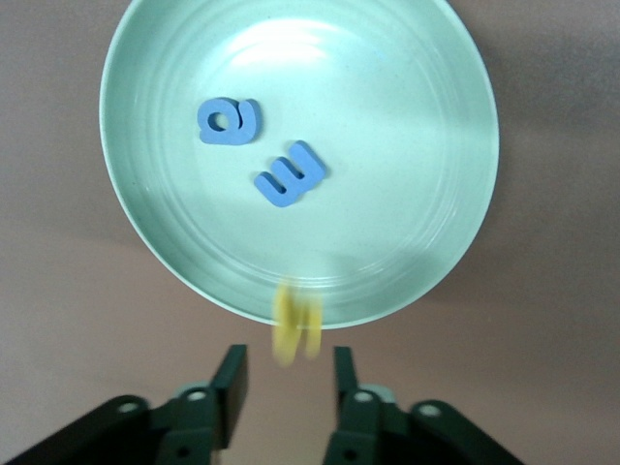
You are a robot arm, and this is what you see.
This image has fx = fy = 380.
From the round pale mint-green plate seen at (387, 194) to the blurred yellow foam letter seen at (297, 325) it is 9.6 cm.
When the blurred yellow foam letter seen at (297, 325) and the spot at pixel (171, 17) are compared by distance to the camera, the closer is the spot at pixel (171, 17).
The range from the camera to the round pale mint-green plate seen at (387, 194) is 20.4 cm.
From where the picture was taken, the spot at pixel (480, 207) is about 17.9 cm away.
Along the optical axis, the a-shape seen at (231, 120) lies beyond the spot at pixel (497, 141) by 3.4 cm.
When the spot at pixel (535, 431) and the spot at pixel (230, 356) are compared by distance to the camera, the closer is the spot at pixel (230, 356).
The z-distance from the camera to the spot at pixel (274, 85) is 18.9 cm.
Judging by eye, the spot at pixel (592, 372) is 24.5 cm from the camera.
